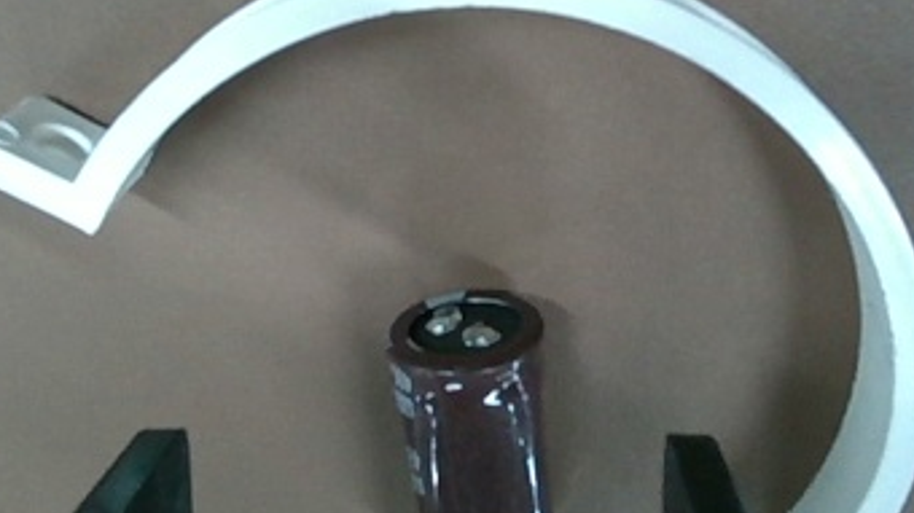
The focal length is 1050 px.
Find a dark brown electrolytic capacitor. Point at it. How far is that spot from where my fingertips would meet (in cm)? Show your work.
Where the fingertips would meet: pixel (424, 509), depth ≈ 16.4 cm
Dark brown electrolytic capacitor: pixel (482, 460), depth ≈ 18.8 cm
Forward = object depth - fingertip depth = 18.8 - 16.4 = 2.4 cm
Right of the fingertips ≈ 0.9 cm
Down from the fingertips ≈ 0.0 cm
Distance = √(forward² + right² + down²) = √(2.4² + 0.9² + 0.0²) = 2.6 cm
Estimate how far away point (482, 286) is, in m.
0.209
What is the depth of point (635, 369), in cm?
21.2
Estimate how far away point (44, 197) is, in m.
0.180
